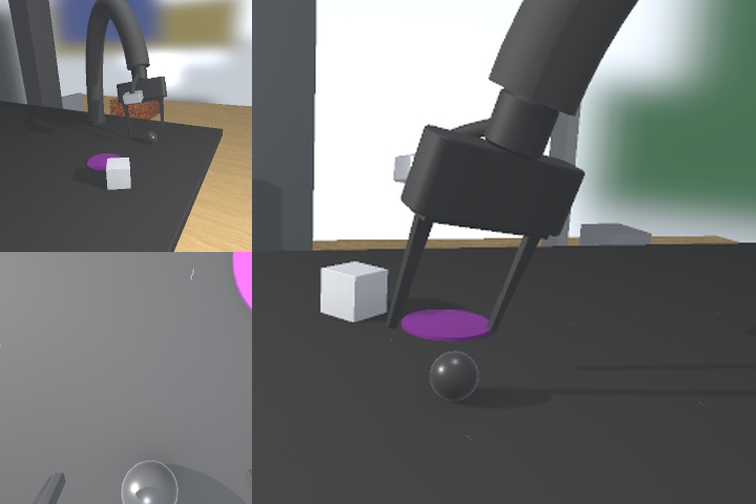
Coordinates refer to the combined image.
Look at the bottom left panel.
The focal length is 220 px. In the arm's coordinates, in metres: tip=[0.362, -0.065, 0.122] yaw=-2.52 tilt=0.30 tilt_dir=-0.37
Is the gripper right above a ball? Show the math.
Ball: pixel (149, 484)
Where the gripper would land: (166, 437)
Offset right in the picture ≈ -0.006 m
Offset up in the picture ≈ -0.018 m
Picture right, in the arm's axes = (cos(yaw), sin(yaw)) = (cos(-2.52), sin(-2.52)) = (-0.813, -0.582)
Picture up, in the arm's axes = (-sin(yaw), cos(yaw)) = (0.582, -0.813)
Move = offset right × picture right + offset up × picture up = -0.006 × (-0.813, -0.582) + (-0.018) × (0.582, -0.813) = (-0.006, 0.018) m
Target = tip + move = (0.362, -0.065) + (-0.006, 0.018) = (0.356, -0.047) m
Length of the move = √((-0.006)² + 0.018²) = 0.019 m
Lined up (within 0.02 m)? 0.019 < 0.02, so yes
